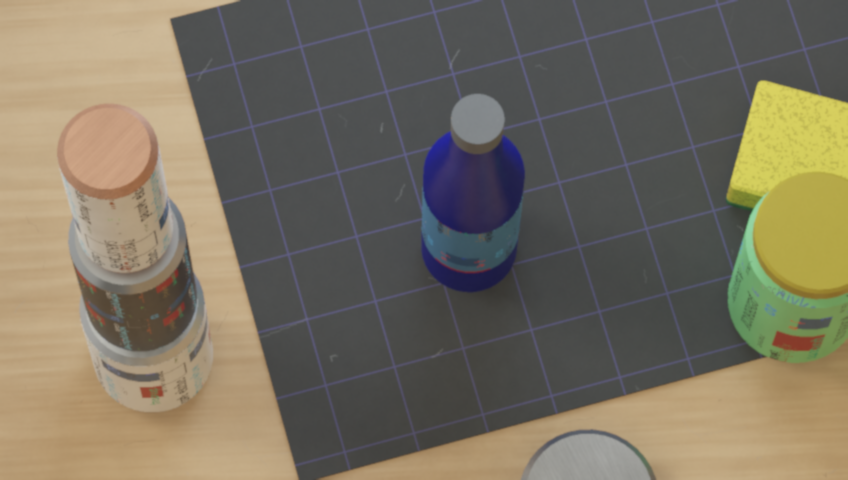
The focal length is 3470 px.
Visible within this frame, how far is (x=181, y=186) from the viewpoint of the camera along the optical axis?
2.186 m

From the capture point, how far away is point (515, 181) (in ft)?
6.652

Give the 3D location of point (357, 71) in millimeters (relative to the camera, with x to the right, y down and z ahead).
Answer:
(-42, -107, 2209)

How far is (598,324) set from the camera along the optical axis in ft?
7.079

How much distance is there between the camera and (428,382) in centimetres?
214.5

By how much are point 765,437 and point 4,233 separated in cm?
49.1

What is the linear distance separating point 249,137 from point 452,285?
6.41 inches

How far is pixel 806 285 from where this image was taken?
201.9cm

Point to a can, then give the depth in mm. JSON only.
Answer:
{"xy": [116, 187], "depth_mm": 1798}

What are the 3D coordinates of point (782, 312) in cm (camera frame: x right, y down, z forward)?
(21.3, 4.3, 205.8)

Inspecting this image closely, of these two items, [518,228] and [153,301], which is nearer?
[153,301]

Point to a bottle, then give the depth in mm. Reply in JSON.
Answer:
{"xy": [472, 199], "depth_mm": 2016}

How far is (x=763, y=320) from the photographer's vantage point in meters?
2.091

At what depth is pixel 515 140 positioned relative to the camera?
219.5 cm

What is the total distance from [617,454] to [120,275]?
35.2 cm

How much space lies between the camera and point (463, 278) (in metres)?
2.137

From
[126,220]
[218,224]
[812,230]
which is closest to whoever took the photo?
[126,220]

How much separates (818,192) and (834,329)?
0.323 feet

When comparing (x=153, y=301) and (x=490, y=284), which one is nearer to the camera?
(x=153, y=301)
